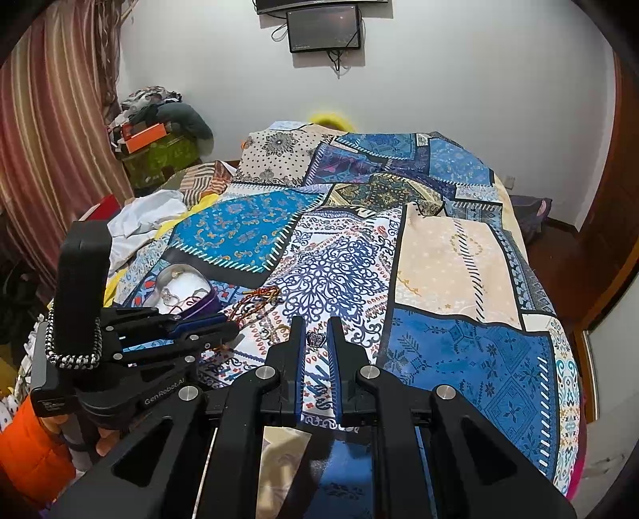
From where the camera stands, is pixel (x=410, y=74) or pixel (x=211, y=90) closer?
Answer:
pixel (x=410, y=74)
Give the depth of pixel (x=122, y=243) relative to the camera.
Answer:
roughly 65.2 centimeters
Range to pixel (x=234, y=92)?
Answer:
roughly 129.0 centimeters
